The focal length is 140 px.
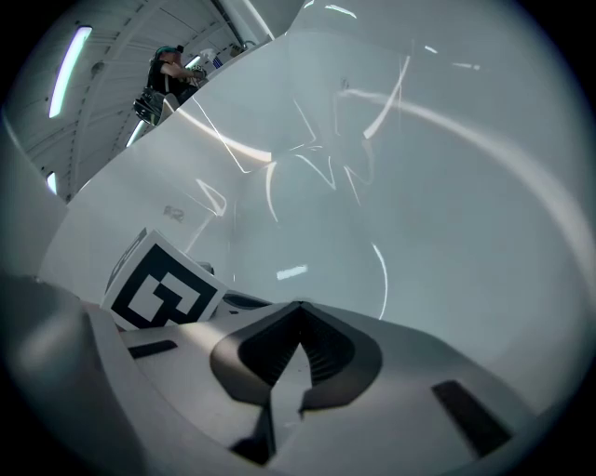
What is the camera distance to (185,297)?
72 millimetres

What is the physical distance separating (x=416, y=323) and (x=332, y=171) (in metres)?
0.375

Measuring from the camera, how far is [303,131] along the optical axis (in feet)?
1.575

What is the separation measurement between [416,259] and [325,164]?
0.350 m

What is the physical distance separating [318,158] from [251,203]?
275 mm

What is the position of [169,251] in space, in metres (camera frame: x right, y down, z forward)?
(-0.078, 0.009, 0.067)

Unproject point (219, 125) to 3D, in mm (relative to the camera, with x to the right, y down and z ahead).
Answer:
(-387, -539, 520)

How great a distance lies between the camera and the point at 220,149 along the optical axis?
0.554m

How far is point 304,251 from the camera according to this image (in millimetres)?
292

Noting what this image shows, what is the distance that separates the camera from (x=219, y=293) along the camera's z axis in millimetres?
87

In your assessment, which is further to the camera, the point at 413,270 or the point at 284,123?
the point at 284,123

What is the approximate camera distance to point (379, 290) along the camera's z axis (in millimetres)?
186

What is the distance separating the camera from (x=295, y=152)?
534 mm

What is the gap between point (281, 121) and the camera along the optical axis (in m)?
0.504

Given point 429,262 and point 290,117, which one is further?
point 290,117

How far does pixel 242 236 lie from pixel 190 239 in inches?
5.73

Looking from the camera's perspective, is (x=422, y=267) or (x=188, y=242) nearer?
(x=422, y=267)
